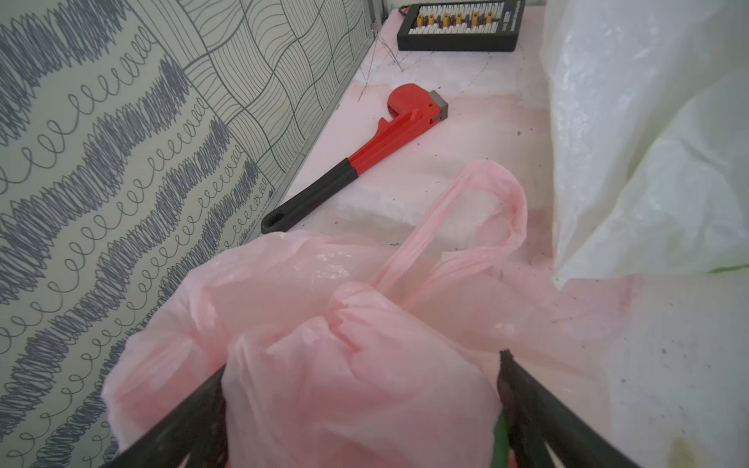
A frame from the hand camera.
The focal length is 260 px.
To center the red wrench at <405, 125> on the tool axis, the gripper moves 0.037 metres right and 0.054 metres up.
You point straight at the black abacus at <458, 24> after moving 0.110 metres right and 0.151 metres up.
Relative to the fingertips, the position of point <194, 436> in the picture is lower.
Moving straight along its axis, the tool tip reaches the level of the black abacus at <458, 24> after 0.331 metres.
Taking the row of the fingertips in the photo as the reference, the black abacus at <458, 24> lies above it.
